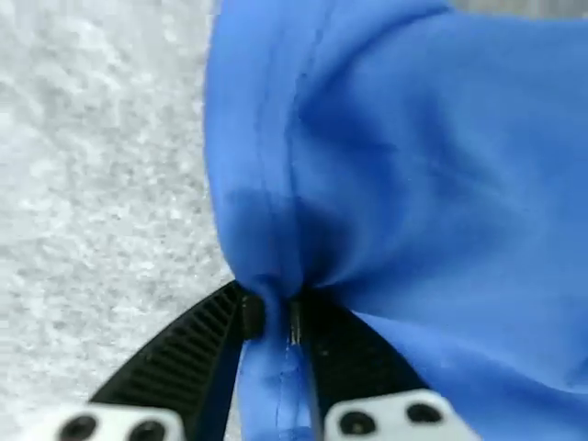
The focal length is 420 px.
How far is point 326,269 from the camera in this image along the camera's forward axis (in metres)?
0.119

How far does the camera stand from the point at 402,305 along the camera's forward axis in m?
0.122

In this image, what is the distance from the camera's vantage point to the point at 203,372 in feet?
0.283

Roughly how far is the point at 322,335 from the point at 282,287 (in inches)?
0.94

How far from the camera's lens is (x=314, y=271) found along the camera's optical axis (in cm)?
11.9

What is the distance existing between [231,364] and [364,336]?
0.033m

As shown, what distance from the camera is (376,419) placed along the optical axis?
71 mm

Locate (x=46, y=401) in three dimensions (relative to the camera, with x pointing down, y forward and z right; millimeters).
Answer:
(66, 147, -83)

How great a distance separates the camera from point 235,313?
108mm

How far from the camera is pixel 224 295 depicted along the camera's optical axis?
11.2cm

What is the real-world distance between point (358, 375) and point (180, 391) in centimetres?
3.5

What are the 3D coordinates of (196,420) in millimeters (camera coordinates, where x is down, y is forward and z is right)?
(37, 75, -16)

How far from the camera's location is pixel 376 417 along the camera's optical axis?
7.2cm

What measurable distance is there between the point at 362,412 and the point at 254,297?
4.8 centimetres

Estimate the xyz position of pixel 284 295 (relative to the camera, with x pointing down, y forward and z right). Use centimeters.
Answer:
(2.3, 11.8, 0.0)

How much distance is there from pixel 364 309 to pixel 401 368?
0.124ft

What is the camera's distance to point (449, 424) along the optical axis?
2.76 inches

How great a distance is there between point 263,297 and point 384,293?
1.39 inches
